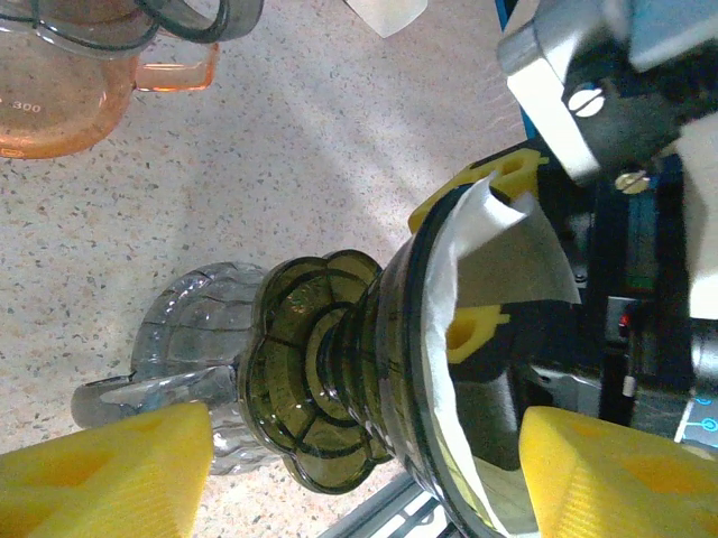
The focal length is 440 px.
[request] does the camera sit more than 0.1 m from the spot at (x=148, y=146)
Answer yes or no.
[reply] yes
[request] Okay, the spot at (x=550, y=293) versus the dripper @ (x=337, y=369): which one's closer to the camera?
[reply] the spot at (x=550, y=293)
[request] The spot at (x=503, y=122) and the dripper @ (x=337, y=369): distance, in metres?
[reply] 0.533 m
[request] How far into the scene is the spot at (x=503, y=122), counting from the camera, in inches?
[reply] 23.1 in
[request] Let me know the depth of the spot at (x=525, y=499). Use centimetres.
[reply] 11.1 cm
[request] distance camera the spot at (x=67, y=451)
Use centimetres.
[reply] 6.9 cm
